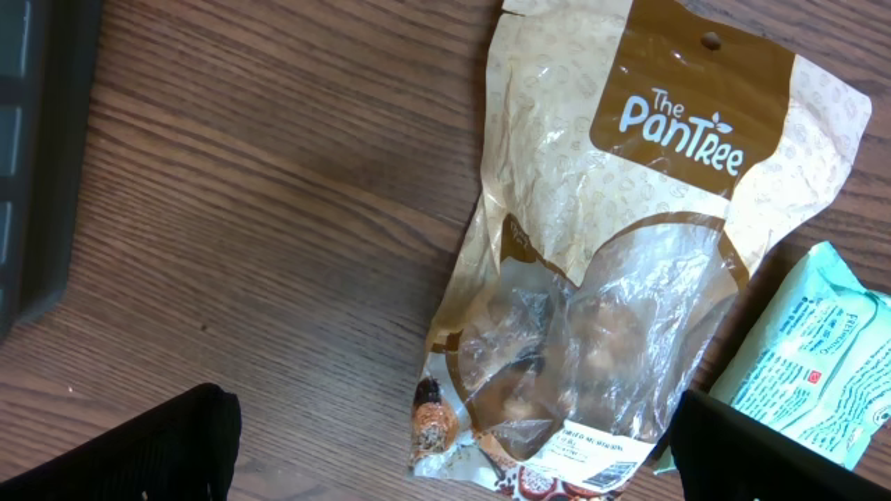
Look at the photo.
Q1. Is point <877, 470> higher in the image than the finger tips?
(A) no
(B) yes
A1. (A)

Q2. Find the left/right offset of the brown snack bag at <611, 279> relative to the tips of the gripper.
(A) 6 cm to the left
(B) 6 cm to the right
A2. (B)

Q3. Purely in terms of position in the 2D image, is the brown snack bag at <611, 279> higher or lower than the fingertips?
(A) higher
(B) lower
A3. (A)

